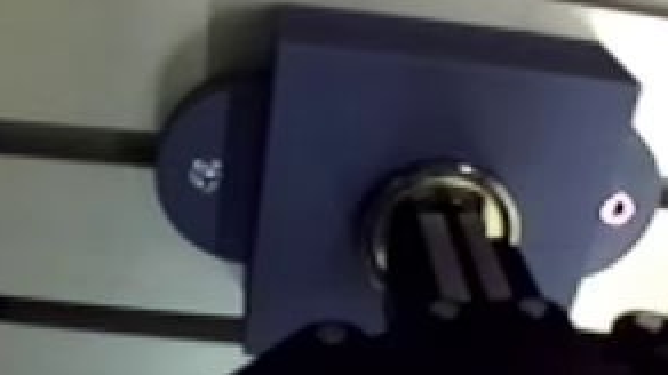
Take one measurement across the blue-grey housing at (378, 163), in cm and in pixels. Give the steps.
Actual size: about 10.3 cm
Endpoints: (159, 196), (634, 125)
Size in pixels = sqrt((634 - 159)^2 + (196 - 125)^2) = 480 px
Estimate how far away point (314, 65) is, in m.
0.16
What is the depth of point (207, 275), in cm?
21.5
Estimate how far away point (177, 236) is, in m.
0.21
